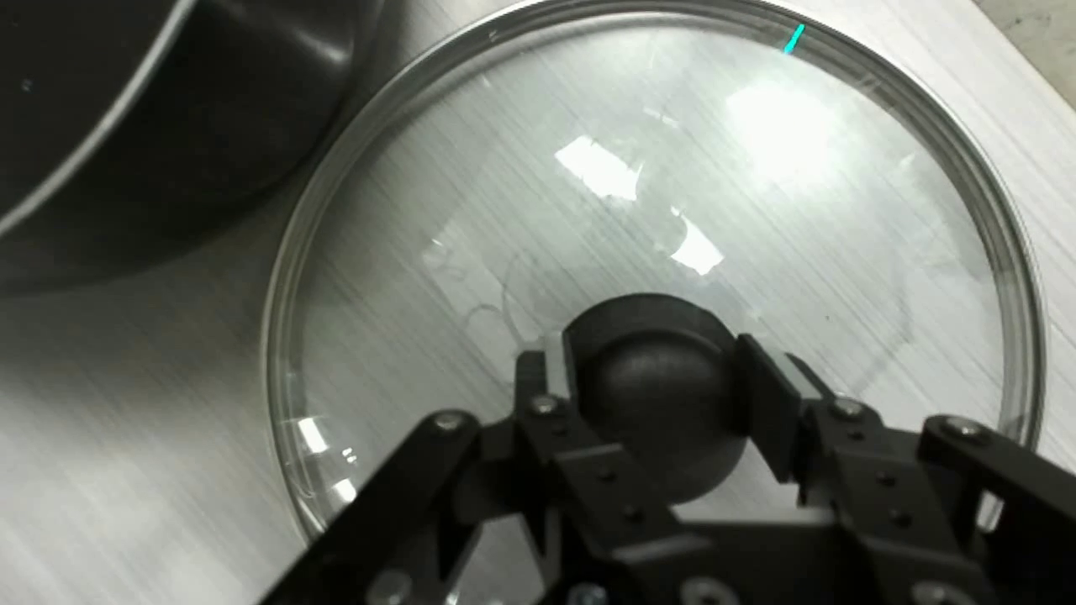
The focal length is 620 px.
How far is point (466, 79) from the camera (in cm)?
20.7
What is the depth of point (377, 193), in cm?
21.4
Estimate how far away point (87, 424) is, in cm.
23.7
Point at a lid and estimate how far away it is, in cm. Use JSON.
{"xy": [682, 149], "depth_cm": 20.2}
